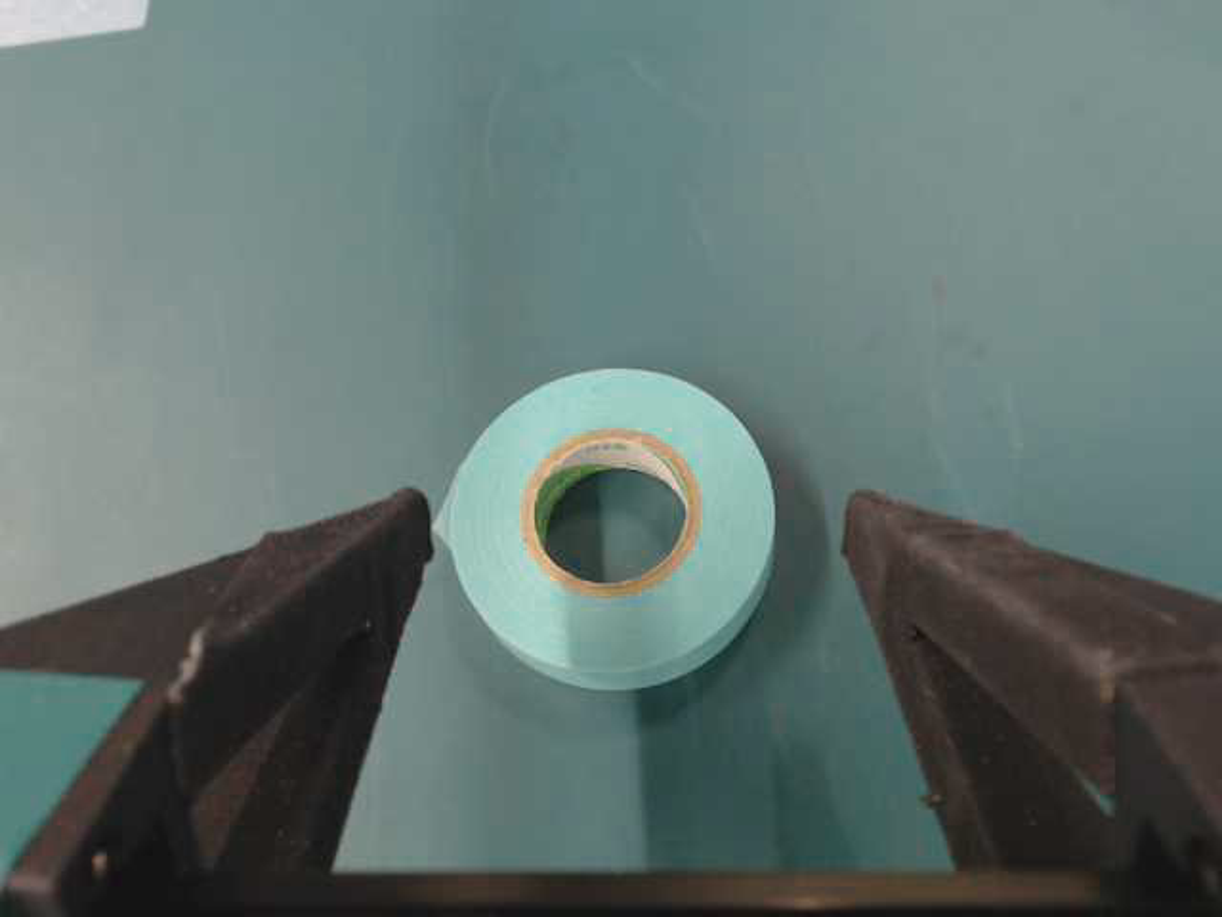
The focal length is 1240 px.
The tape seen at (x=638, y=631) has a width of 5.3 cm.
